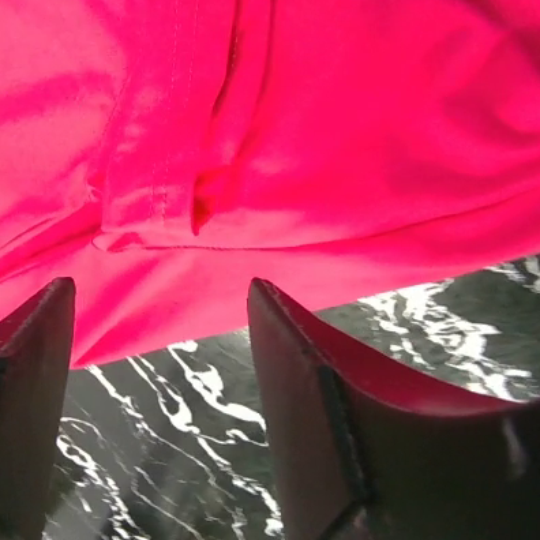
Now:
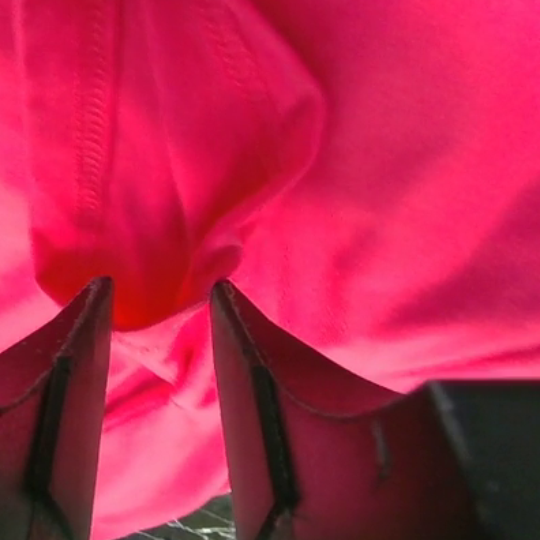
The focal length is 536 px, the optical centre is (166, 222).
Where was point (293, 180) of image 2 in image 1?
[232, 69]
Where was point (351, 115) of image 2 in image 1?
[279, 31]
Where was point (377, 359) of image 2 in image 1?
[243, 230]
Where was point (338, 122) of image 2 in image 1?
[271, 34]
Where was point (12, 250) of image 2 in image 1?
[19, 79]
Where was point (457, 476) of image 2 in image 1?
on the gripper
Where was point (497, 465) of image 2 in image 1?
on the gripper
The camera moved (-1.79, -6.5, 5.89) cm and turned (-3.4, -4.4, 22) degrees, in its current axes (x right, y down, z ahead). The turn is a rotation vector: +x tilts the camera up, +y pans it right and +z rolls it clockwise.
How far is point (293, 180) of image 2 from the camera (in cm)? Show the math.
Match in image 1: (232, 69)
Lens distortion: small
With the camera's turn undone = (232, 69) rotated by (3.4, 4.4, -22) degrees = (205, 11)
Shift in y = 11 - 180 = -169 px
Pixels from centre = 11 - 222 = -211 px
Depth = (focal length * move down - pixels from centre * move ahead) / shift = (536 * (-6.5) - (-211) * 5.89) / (-169) = (-3484 - (-1242.79)) / (-169) = -2241.21 / (-169) = 13.3 cm
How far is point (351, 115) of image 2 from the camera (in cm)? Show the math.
Match in image 1: (279, 31)
Lens distortion: small
With the camera's turn undone = (279, 31) rotated by (3.4, 4.4, -22) degrees = (235, -46)
Shift in y = -46 - 115 = -161 px
Pixels from centre = -46 - 222 = -268 px
Depth = (focal length * move down - pixels from centre * move ahead) / shift = (536 * (-6.5) - (-268) * 5.89) / (-161) = (-3484 - (-1578.52)) / (-161) = -1905.48 / (-161) = 11.8 cm
